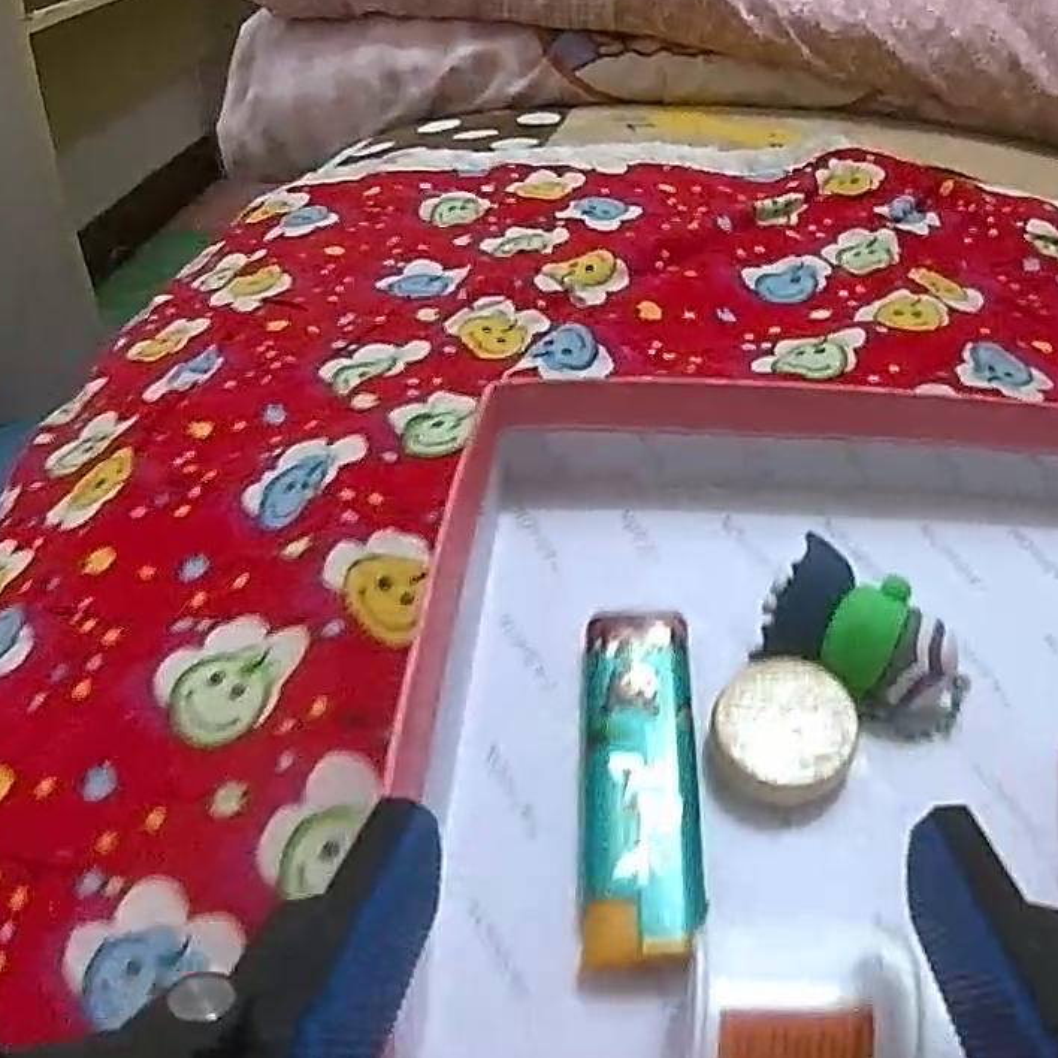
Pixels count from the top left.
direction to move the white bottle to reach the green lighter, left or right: left
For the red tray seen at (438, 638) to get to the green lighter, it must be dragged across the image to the right.
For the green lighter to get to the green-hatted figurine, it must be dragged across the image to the right.
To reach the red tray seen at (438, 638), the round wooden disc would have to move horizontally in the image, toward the left.
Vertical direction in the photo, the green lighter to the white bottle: down.
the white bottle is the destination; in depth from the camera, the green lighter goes closer
